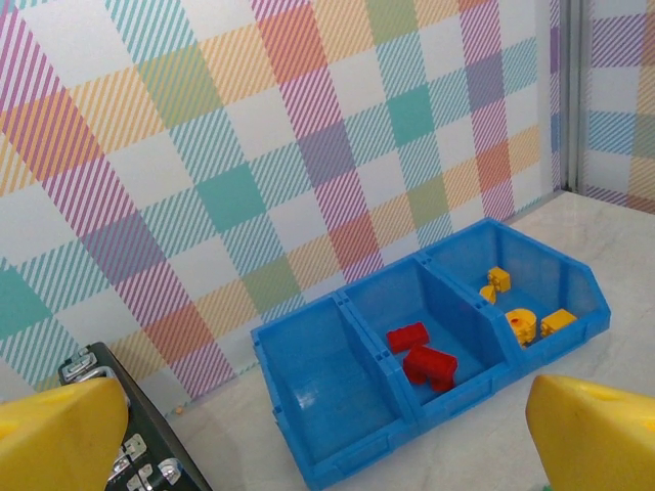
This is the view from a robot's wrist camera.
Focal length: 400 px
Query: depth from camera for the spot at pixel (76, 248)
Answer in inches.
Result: About 22.1 in.
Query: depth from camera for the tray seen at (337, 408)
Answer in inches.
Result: About 23.6 in.
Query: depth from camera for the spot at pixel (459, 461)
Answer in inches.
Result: About 19.2 in.
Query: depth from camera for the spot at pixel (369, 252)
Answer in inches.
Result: About 30.8 in.
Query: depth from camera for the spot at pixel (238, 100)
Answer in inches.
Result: About 23.1 in.
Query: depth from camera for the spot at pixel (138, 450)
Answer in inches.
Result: About 14.6 in.
